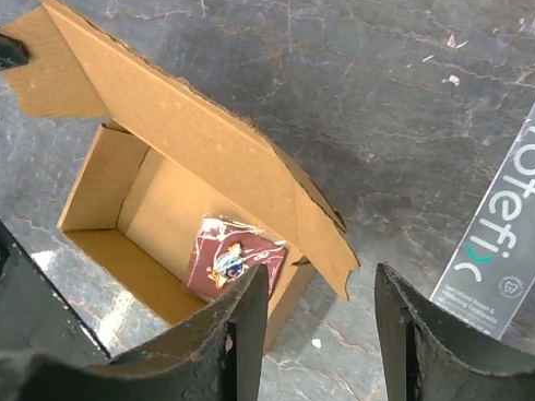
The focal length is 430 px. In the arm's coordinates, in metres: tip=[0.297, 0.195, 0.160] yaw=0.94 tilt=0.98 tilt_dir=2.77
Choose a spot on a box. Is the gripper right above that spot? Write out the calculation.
Box: pixel (203, 162)
Spot straight below the gripper: (356, 268)
Offset right in the image ≈ -0.098 m
Offset up in the image ≈ 0.060 m
Image right, in the arm's axes = (cos(yaw), sin(yaw)) = (cos(0.94), sin(0.94)) = (0.590, 0.808)
Image up, in the arm's axes = (-sin(yaw), cos(yaw)) = (-0.808, 0.590)
Move = offset right × image right + offset up × image up = -0.098 × (0.590, 0.808) + 0.060 × (-0.808, 0.590) = (-0.106, -0.044) m
Goal = tip + move = (0.297, 0.195) + (-0.106, -0.044) = (0.191, 0.151) m
Length of the move = √((-0.106)² + (-0.044)²) = 0.115 m
Lined up (within 0.02 m)? 0.115 ≥ 0.02, so no
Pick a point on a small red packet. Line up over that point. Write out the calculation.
Small red packet: pixel (230, 247)
Spot straight below the gripper: (356, 268)
Offset right in the image ≈ -0.127 m
Offset up in the image ≈ 0.010 m
Image right, in the arm's axes = (cos(yaw), sin(yaw)) = (cos(0.94), sin(0.94)) = (0.590, 0.808)
Image up, in the arm's axes = (-sin(yaw), cos(yaw)) = (-0.808, 0.590)
Move = offset right × image right + offset up × image up = -0.127 × (0.590, 0.808) + 0.010 × (-0.808, 0.590) = (-0.083, -0.097) m
Goal = tip + move = (0.297, 0.195) + (-0.083, -0.097) = (0.214, 0.098) m
Length of the move = √((-0.083)² + (-0.097)²) = 0.128 m
Lined up already (within 0.02 m)? 0.128 ≥ 0.02, so no
